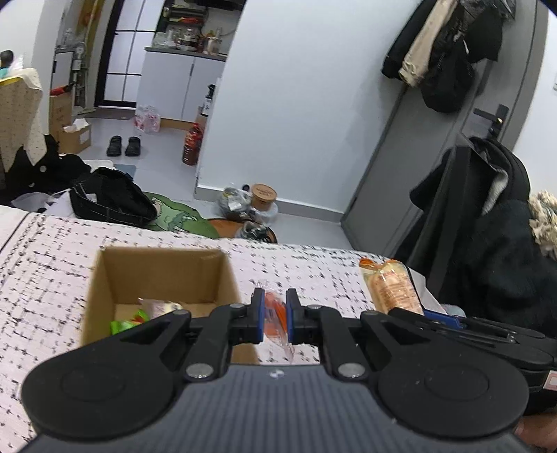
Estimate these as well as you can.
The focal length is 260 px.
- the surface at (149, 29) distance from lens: 189cm
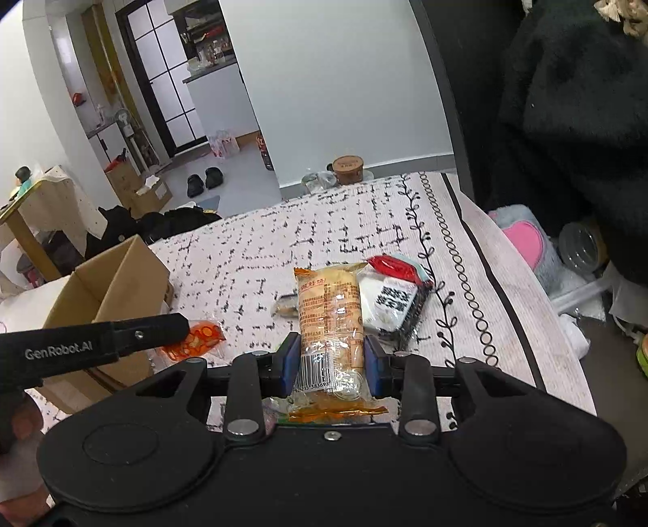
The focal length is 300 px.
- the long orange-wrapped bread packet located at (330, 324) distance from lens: 14cm
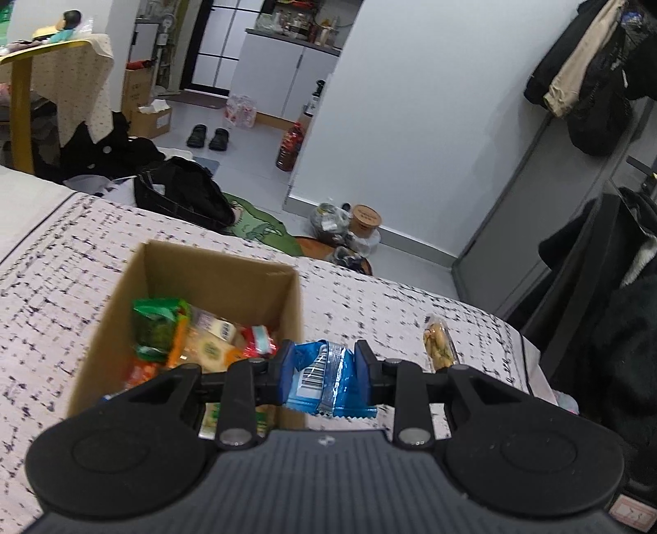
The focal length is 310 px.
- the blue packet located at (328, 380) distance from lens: 14cm
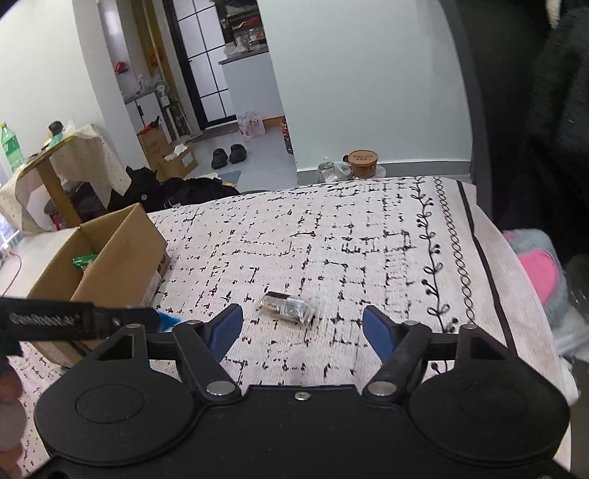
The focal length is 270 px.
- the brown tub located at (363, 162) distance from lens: 117cm
